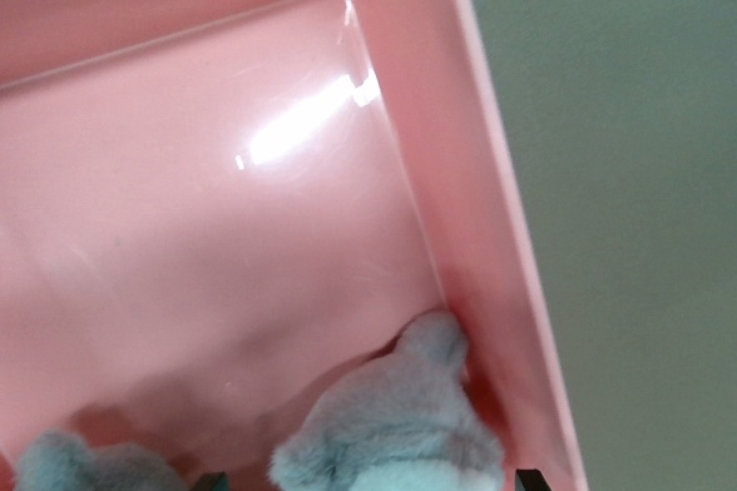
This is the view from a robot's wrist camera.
Question: Q: fingertip offset to the pink bin @ (503, 249) in gripper frame? I need it in millimetres.
Answer: 45 mm right / 77 mm up / 12 mm forward

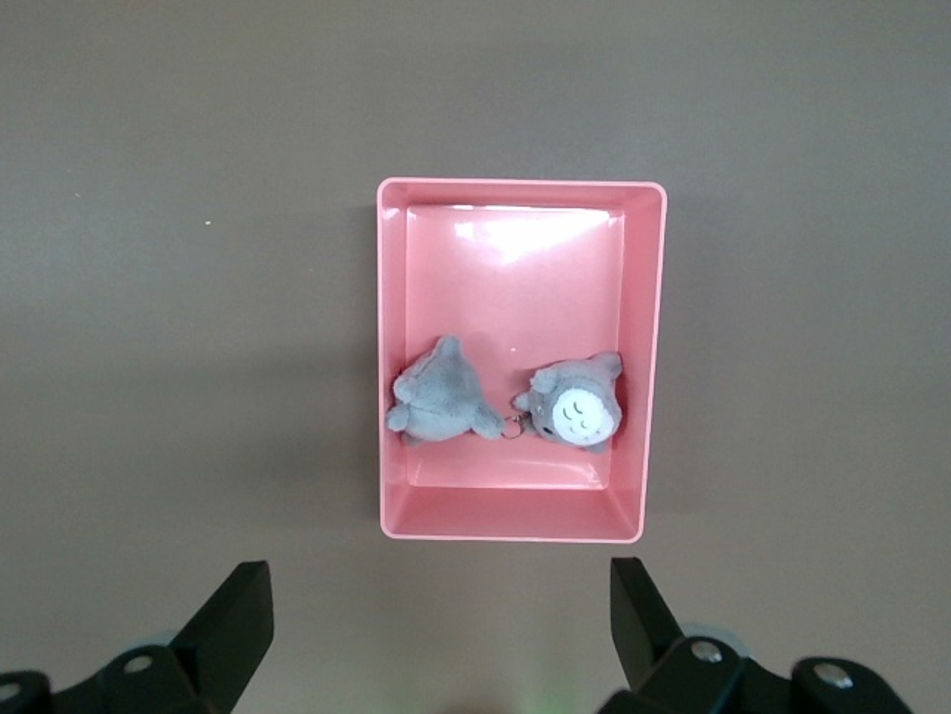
Question: Q: fingertip offset to the pink bin @ (513, 268) in gripper frame? I need it in millimetres.
Answer: 49 mm right / 102 mm up / 433 mm forward

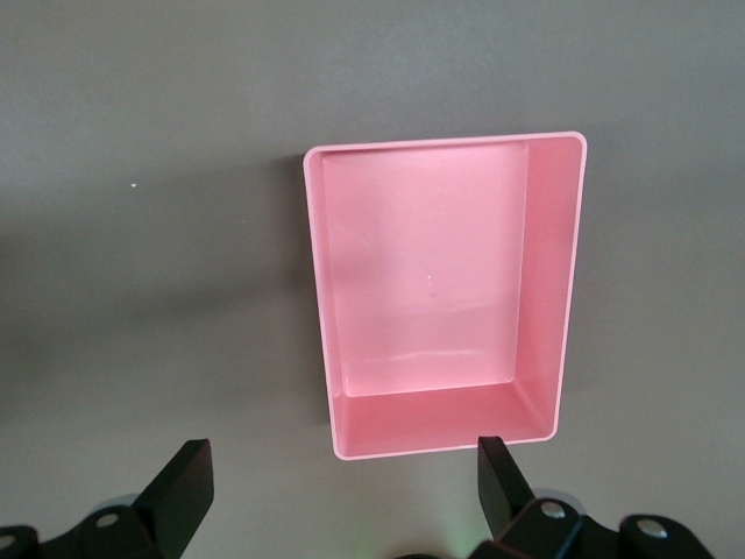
Question: Q: fingertip offset to the pink bin @ (437, 292) in gripper frame? I need it in millimetres.
Answer: 86 mm right / 4 mm up / 364 mm forward

